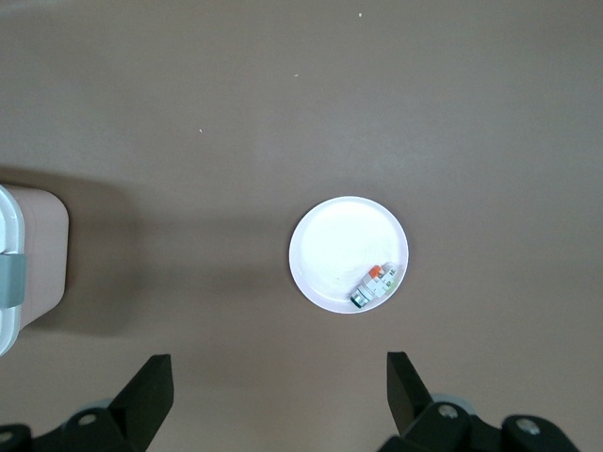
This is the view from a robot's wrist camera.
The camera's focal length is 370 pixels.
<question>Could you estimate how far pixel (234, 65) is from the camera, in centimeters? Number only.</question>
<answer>54.5</answer>
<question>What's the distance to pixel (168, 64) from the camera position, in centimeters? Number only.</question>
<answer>54.5</answer>
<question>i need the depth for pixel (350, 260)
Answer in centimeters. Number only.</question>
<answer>57.7</answer>
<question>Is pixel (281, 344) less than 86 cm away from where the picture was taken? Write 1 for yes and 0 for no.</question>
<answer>1</answer>
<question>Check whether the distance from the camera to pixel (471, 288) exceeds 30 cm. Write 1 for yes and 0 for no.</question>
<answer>1</answer>
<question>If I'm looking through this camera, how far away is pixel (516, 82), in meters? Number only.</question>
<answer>0.546</answer>
